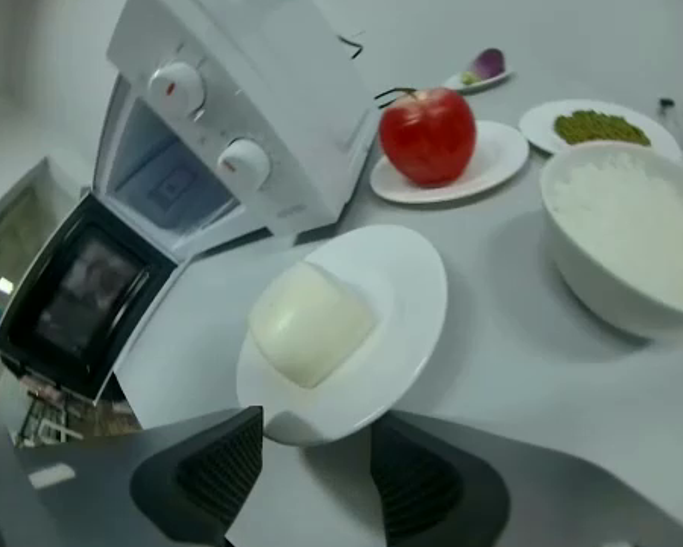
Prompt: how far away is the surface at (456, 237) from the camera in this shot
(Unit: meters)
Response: 0.149

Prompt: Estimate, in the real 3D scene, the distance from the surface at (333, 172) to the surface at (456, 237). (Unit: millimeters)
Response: 119

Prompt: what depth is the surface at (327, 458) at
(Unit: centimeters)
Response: 9.5

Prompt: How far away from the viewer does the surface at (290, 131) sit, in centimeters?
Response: 15.8

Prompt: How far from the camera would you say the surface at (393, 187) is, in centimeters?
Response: 20.9

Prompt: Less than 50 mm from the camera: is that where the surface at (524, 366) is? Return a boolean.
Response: false

